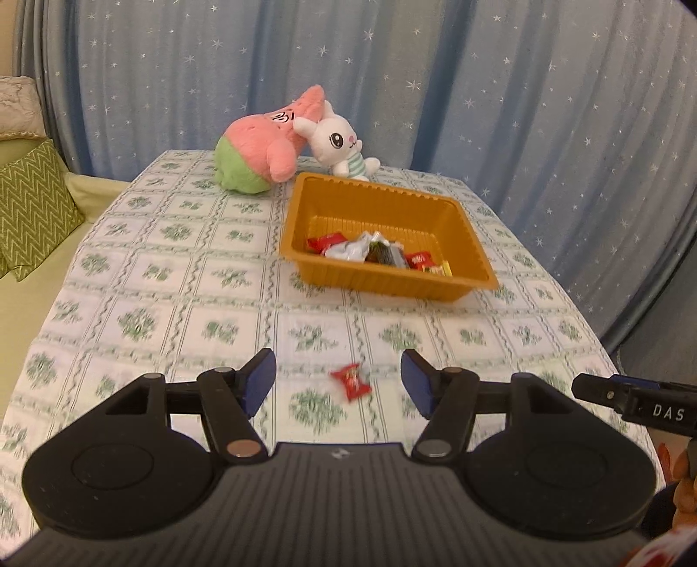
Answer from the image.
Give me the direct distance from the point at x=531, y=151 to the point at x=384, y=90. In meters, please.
0.460 meters

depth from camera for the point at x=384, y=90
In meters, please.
0.695 meters

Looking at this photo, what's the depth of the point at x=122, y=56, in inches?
27.5 inches

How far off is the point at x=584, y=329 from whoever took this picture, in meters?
0.424 meters

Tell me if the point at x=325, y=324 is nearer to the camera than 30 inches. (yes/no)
Yes

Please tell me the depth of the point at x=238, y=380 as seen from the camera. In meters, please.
0.098 meters

